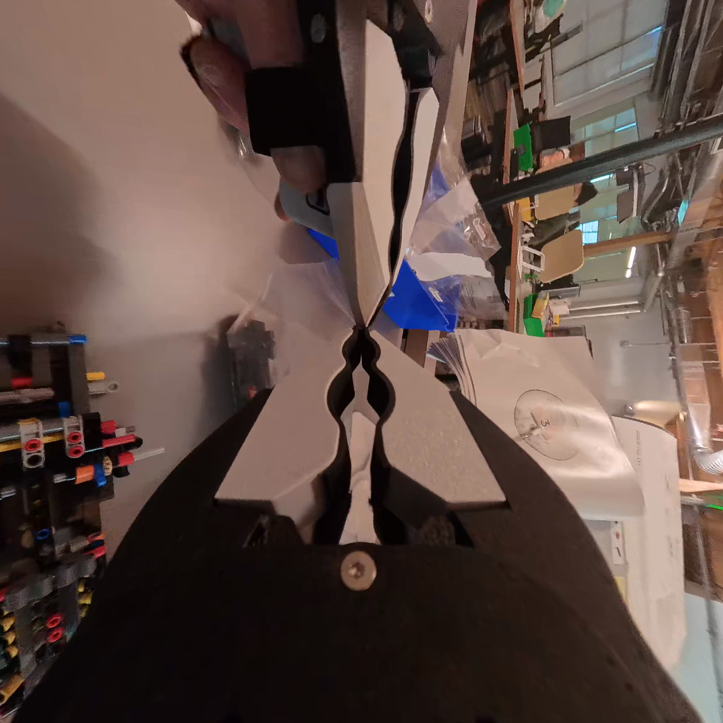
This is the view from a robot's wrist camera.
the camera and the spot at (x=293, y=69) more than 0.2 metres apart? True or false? False.
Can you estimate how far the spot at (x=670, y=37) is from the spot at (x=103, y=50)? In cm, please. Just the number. 820.7
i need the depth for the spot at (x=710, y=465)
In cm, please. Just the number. 446.6
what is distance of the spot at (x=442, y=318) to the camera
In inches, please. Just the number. 18.8
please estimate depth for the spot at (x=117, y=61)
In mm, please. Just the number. 221
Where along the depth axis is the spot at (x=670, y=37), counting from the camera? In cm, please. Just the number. 467.9
